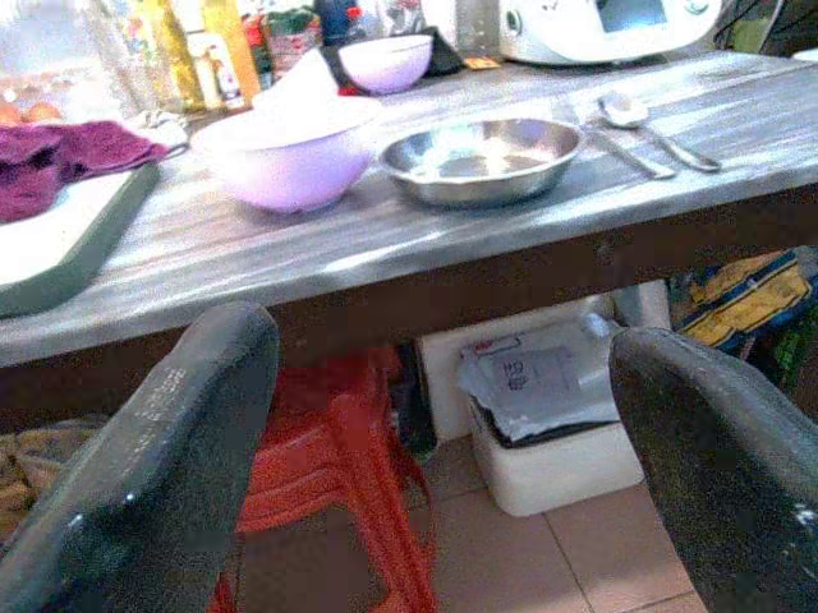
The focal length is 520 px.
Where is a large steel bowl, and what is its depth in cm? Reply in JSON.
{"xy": [476, 165], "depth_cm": 43.7}
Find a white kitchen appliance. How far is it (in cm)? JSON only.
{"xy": [541, 31], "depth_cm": 69.6}
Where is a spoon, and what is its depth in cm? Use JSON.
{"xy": [623, 111], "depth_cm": 49.4}
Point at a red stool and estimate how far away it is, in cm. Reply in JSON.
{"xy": [327, 452], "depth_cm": 59.5}
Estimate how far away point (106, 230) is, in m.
0.393
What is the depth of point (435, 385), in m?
1.009
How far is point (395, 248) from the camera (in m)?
0.343
